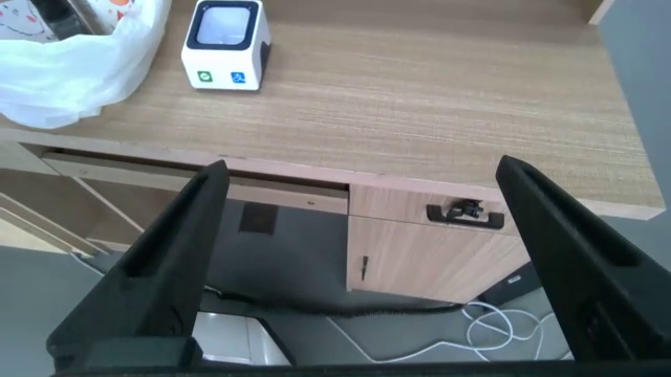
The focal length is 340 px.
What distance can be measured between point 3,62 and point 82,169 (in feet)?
0.74

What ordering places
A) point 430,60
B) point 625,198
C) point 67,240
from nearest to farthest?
point 625,198
point 430,60
point 67,240

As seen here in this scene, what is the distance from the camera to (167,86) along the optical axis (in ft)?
1.56

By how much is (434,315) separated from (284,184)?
0.77 meters

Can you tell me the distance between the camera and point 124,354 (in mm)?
60

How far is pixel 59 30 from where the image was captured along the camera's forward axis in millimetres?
406

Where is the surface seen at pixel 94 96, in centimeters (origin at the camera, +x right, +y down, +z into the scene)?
(-29.9, -11.6, 42.1)

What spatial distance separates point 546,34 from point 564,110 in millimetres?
170

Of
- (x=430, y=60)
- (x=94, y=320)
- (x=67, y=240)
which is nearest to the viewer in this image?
(x=94, y=320)

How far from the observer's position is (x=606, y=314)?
0.07m

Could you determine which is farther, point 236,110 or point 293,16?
point 293,16

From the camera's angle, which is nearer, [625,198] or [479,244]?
[625,198]

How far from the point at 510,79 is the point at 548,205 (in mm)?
462

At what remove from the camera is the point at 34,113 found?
424mm

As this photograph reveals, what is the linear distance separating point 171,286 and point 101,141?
1.489 feet

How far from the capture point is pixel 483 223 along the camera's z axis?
47.1 cm

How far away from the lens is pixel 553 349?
1.01 metres

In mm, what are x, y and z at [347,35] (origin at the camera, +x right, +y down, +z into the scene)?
(20, -243, 534)

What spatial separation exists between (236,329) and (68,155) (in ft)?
1.67

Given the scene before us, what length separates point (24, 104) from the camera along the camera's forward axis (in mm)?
415

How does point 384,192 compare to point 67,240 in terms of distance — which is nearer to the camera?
point 384,192

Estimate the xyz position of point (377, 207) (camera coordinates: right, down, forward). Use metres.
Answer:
(0.064, 0.028, 0.512)

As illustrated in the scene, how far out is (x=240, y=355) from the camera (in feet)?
2.57
